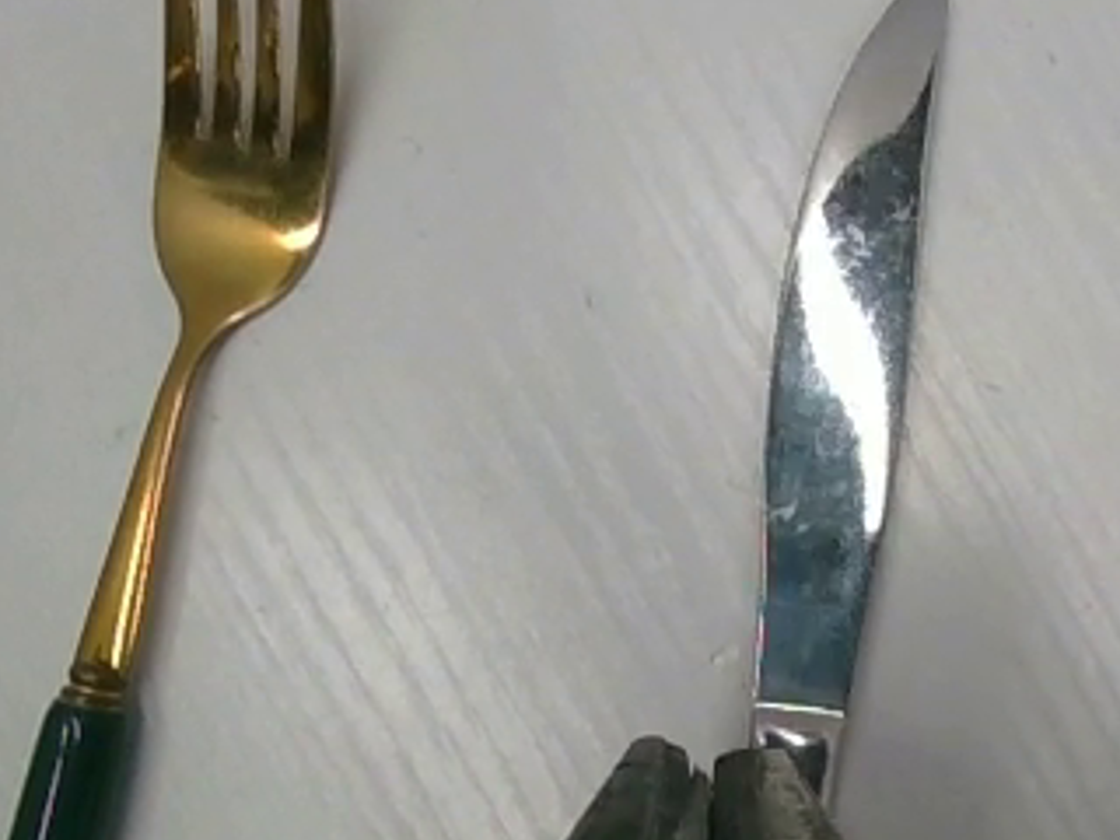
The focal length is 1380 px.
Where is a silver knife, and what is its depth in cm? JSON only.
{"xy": [848, 292], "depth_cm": 17.0}
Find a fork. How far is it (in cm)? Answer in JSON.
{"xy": [239, 190], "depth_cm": 17.7}
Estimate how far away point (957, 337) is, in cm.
17.0
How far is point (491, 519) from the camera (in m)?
0.176
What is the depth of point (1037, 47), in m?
0.169
